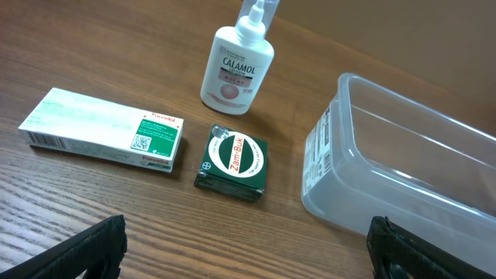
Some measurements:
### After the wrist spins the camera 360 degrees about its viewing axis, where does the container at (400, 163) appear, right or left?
Right.

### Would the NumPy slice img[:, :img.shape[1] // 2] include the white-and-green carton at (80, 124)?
Yes.

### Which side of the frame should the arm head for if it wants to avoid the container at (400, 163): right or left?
Left.

